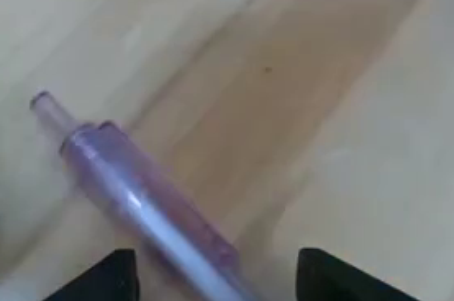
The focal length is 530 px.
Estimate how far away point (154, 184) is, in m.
0.107
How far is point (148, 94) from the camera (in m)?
0.116
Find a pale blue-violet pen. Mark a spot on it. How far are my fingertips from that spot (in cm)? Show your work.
Where the fingertips would meet: at (220, 276), depth ≈ 11.0 cm
Pale blue-violet pen: at (154, 216), depth ≈ 10.4 cm
Forward = object depth - fingertip depth = 10.4 - 11.0 = -0.6 cm
Right of the fingertips ≈ -1.3 cm
Down from the fingertips ≈ -1.3 cm
Distance = √(forward² + right² + down²) = √((-0.6)² + (-1.3)² + (-1.3)²) = 1.9 cm
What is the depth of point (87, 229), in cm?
10.5
